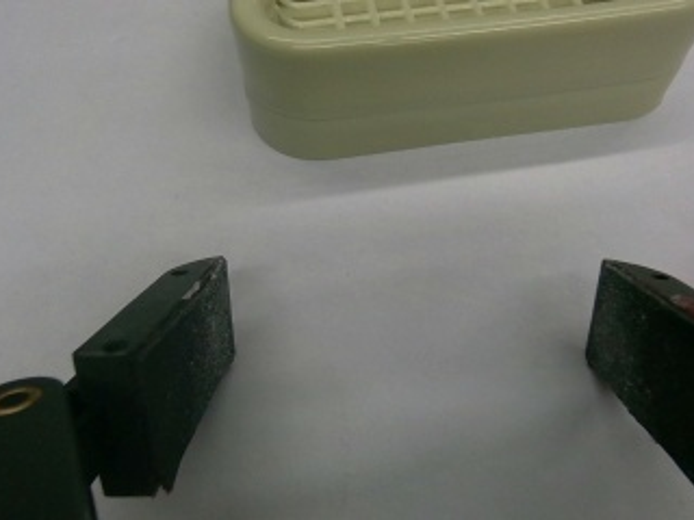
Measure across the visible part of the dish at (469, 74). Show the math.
Physical size ≈ 11.3 cm
Edge pixels: (246, 80), (673, 80)
Size in the image = 673 − 246 = 427 px
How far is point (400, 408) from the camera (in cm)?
9.6
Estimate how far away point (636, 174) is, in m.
0.125
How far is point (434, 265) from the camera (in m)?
0.112
